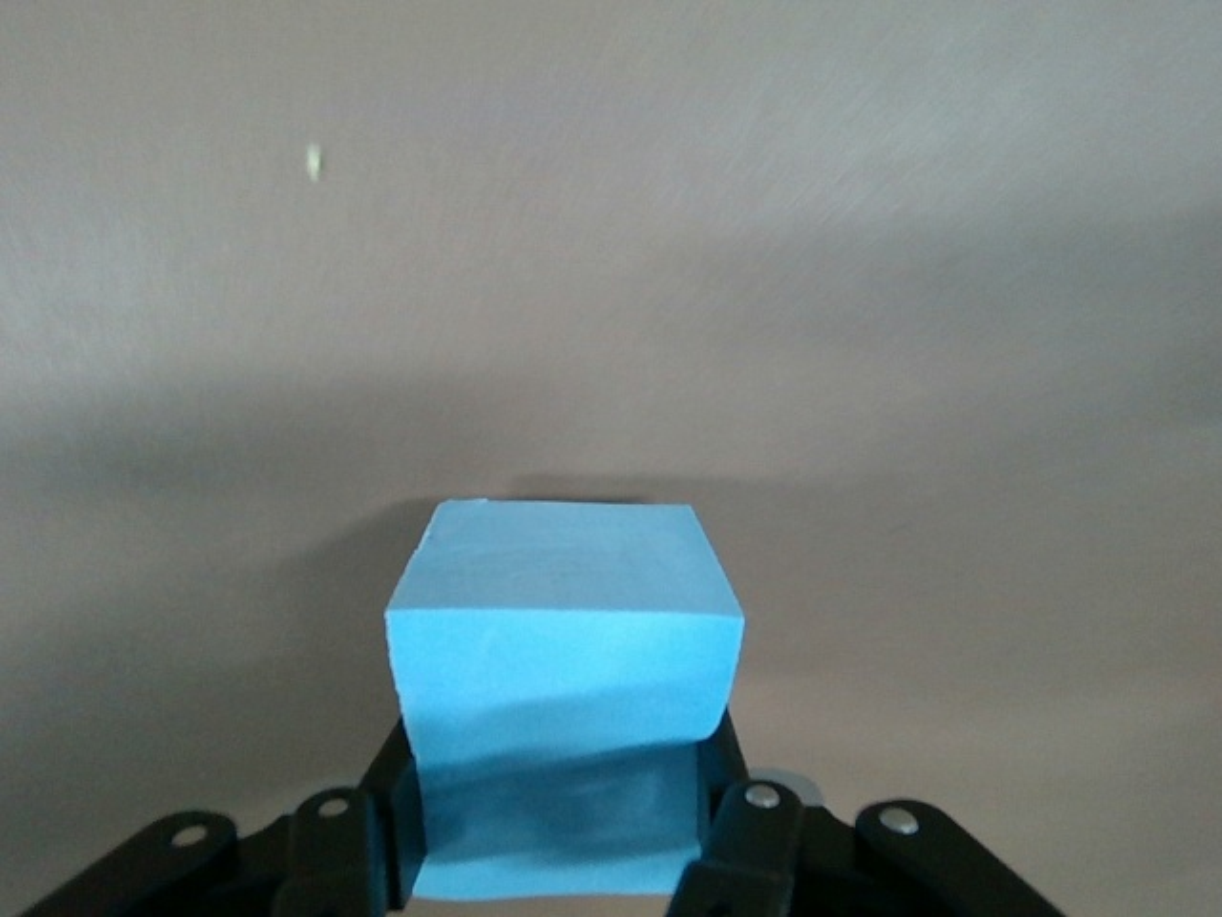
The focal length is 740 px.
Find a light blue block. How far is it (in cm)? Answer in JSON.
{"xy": [566, 635], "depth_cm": 12.2}
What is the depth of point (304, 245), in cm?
18.3
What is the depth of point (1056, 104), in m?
0.194
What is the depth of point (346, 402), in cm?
19.3
